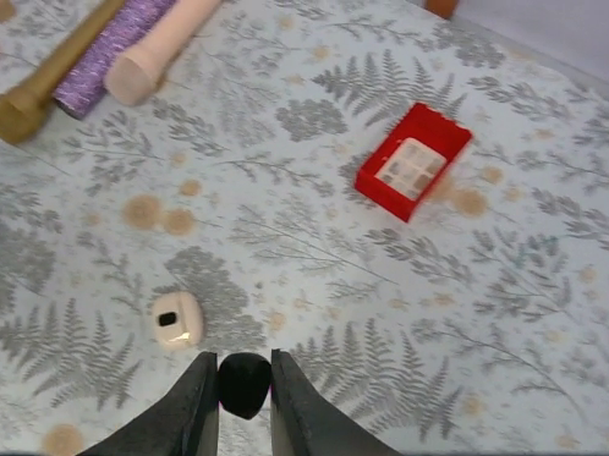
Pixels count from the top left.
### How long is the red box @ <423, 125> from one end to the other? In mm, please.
From one end to the other, the red box @ <423, 125> is roughly 104 millimetres.

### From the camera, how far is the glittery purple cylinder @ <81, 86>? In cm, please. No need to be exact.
The range from the camera to the glittery purple cylinder @ <81, 86> is 56 centimetres.

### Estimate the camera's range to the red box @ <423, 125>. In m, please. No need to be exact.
The estimated depth of the red box @ <423, 125> from the camera is 0.51 metres.

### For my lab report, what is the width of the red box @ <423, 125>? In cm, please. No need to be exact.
Width-wise, the red box @ <423, 125> comes in at 6 centimetres.

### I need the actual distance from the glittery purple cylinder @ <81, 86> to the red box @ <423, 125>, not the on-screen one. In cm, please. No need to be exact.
The straight-line distance between the glittery purple cylinder @ <81, 86> and the red box @ <423, 125> is 35 centimetres.

